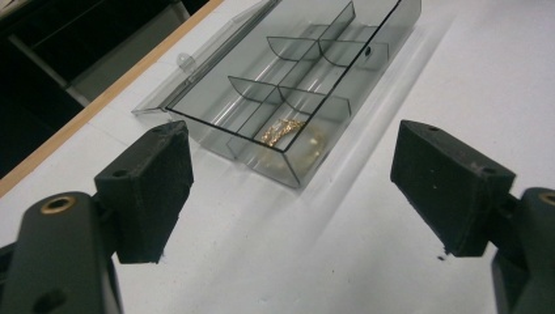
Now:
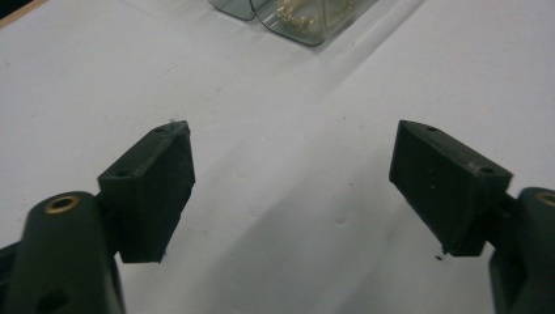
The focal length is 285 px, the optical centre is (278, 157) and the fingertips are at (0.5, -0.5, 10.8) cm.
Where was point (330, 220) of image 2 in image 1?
out of view
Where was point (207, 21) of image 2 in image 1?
[197, 160]
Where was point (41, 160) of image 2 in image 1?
out of view
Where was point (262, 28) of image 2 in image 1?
[247, 167]
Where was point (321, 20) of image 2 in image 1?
[297, 161]
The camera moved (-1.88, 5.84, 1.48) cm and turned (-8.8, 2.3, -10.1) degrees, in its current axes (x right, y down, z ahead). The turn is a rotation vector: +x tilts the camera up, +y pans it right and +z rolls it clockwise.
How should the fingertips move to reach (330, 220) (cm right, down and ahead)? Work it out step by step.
In image 1: out of view, so can't triangulate
Estimated depth ≈ 11.4 cm
Right of the camera = (x - centre x) · depth / focal length = (330 - 278) · 11.4 / 285 = 2.1 cm
Down from the camera = (y - centre y) · depth / focal length = (220 - 157) · 11.4 / 285 = 2.5 cm
From the fingertips = (right, down, depth) - fingertips = (2.1, 2.5, 11.4) - (0.5, -0.5, 10.8) = (1.6, 3.0, 0.6) cm
Between the fingers? no
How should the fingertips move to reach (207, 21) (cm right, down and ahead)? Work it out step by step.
In image 1: (197, 160)
Lens distortion: small
Corrected for the turn = (197, 160) rotated by (8.8, -2.3, 10.1) degrees = (188, 100)
Shift in y = 100 - 21 = 79 px
Pixels from centre = 100 - 157 = -57 px
Depth = (focal length · move down - pixels from centre · move ahead) / shift = (285 · 5.84 - (-57) · 1.48) / 79 = (1664.4 - (-84.36)) / 79 = 1748.76 / 79 = 22.1 cm
Right of the camera = (x - centre x) · depth / focal length = (207 - 278) · 22.1 / 285 = -5.5 cm
Down from the camera = (y - centre y) · depth / focal length = (21 - 157) · 22.1 / 285 = -10.5 cm
From the fingertips = (right, down, depth) - fingertips = (-5.5, -10.5, 22.1) - (0.5, -0.5, 10.8) = (-6.0, -10.0, 11.3) cm
Between the fingers? no
